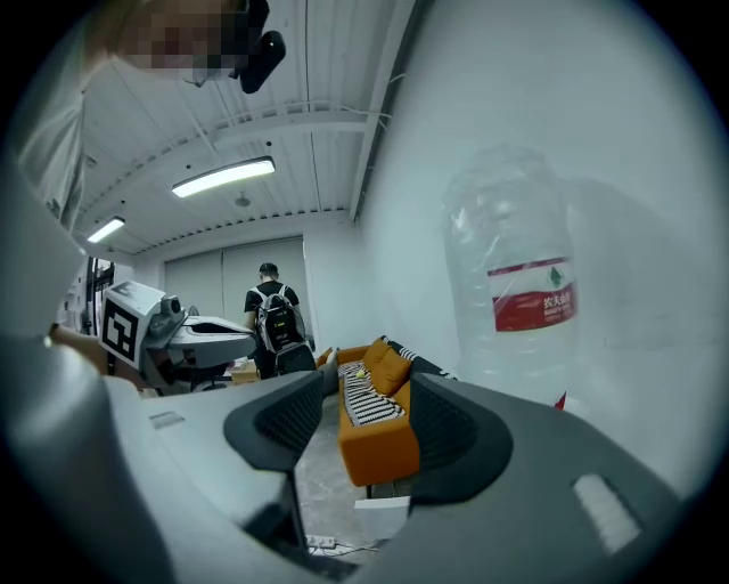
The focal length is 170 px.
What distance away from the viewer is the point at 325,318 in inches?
109.18

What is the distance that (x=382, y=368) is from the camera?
145.8 centimetres

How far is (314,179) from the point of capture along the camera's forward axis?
205.8 centimetres

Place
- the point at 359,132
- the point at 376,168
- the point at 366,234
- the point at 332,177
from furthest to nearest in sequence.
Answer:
the point at 366,234
the point at 332,177
the point at 376,168
the point at 359,132

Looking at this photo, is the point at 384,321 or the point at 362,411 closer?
the point at 362,411

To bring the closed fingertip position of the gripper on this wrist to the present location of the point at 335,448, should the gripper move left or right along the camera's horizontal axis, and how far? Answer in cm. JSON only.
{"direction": "left", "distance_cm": 24.2}

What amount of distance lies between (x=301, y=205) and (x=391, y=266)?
1.98 m

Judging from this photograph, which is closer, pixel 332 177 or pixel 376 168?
pixel 376 168

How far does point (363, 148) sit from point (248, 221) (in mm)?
2493

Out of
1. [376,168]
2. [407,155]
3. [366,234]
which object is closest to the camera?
[407,155]

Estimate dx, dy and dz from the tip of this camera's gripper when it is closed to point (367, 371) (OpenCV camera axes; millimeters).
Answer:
(3, 800, 1592)

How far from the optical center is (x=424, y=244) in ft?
3.47

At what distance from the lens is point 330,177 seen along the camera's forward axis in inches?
81.71

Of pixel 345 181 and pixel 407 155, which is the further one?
pixel 345 181

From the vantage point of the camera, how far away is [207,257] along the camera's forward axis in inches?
108.24

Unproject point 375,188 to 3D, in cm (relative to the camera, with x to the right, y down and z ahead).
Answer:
(9.0, -119.0, 187.1)

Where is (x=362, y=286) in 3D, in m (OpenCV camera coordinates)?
(-0.083, -0.043, 2.892)

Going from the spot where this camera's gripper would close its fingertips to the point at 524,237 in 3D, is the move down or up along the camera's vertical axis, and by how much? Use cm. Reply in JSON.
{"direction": "up", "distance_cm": 13.3}

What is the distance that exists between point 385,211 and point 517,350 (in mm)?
1719

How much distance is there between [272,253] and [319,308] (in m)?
1.41

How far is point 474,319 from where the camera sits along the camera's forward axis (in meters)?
0.28

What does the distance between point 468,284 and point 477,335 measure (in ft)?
0.31

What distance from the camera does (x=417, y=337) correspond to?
132.2 centimetres

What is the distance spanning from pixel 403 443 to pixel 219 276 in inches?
151.69

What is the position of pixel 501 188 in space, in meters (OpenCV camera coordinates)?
(0.232, -0.174, 0.229)

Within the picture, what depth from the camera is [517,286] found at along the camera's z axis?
0.21m

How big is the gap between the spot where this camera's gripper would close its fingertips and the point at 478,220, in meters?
0.30
